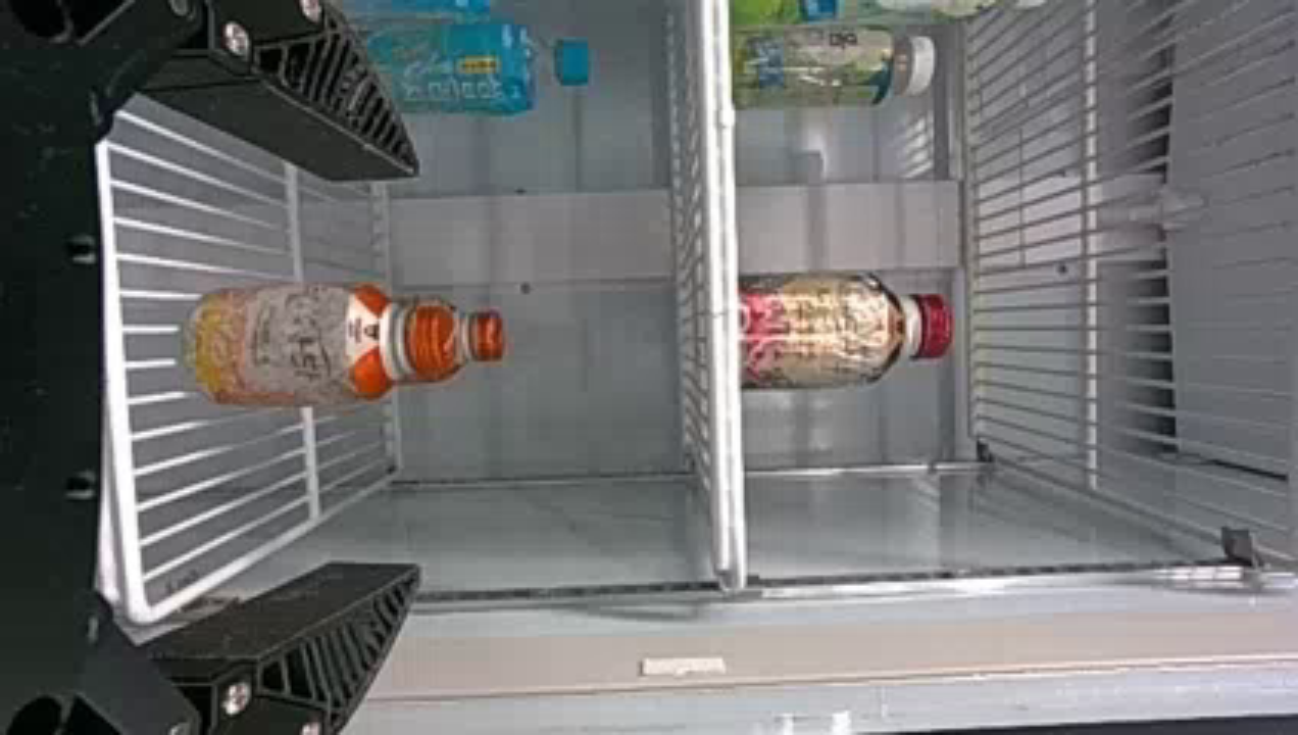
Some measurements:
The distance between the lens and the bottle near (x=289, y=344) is 34.2 cm.
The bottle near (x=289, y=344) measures 6.2 cm across.
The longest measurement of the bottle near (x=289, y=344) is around 19.8 cm.
